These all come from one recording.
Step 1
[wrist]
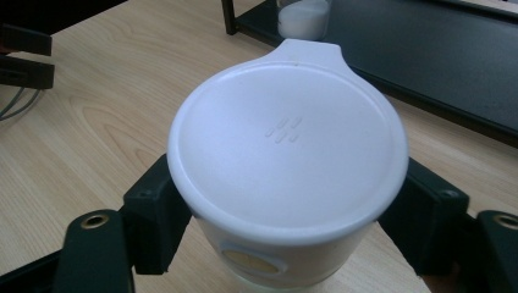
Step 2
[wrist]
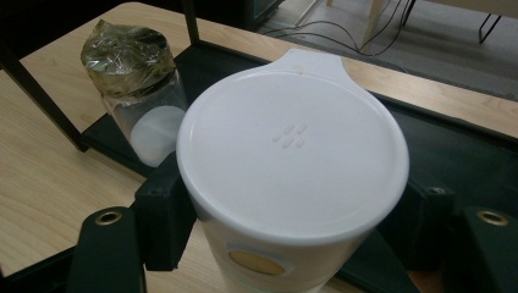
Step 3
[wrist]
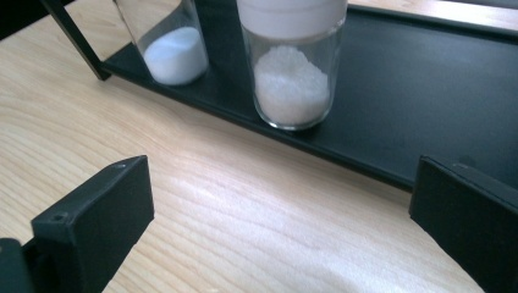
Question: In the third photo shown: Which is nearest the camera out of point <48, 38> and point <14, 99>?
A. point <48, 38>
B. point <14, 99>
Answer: B

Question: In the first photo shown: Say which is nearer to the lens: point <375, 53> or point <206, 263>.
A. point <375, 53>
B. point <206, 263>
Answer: B

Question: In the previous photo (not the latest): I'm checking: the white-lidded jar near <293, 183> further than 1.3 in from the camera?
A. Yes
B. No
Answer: A

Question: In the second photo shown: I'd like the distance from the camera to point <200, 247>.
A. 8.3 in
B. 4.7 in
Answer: A

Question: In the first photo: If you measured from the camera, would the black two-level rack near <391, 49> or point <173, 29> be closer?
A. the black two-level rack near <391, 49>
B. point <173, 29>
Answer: A

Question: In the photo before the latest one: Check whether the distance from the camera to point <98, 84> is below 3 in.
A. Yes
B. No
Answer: B

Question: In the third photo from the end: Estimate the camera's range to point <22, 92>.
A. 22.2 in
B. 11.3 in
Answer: B

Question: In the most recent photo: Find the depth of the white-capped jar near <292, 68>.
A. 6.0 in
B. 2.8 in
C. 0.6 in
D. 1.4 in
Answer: A

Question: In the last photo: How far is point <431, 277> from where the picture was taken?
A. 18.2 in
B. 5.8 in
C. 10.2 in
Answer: B

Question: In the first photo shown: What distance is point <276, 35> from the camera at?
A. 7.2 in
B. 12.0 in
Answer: B

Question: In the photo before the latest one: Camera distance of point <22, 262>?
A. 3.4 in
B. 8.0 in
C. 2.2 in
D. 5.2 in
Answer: B

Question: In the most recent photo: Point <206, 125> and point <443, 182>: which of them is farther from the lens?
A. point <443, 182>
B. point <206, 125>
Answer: B

